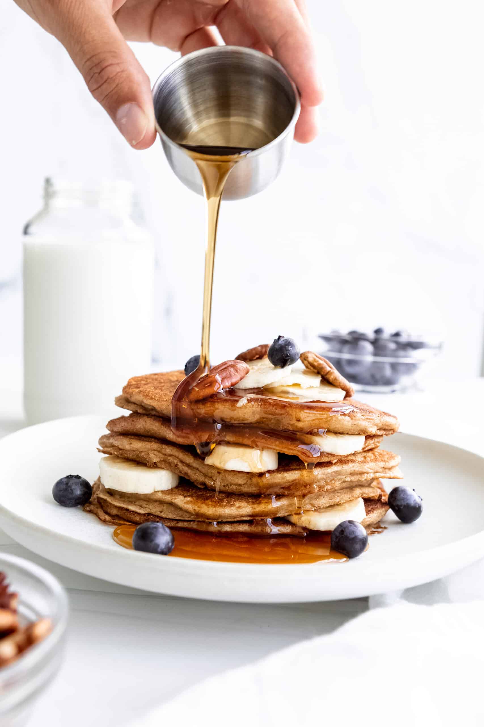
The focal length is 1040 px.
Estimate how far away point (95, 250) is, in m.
0.511
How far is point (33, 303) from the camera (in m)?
0.514
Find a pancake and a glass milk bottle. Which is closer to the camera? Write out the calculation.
Pancake: pixel (254, 482), depth ≈ 38.8 cm
Glass milk bottle: pixel (84, 301), depth ≈ 51.3 cm
Depths: 38.8 < 51.3
Closer: pancake
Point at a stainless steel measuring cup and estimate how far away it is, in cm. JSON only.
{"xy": [227, 114], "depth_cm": 43.8}
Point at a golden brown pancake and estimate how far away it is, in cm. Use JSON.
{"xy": [245, 526], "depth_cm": 38.0}
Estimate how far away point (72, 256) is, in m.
0.507
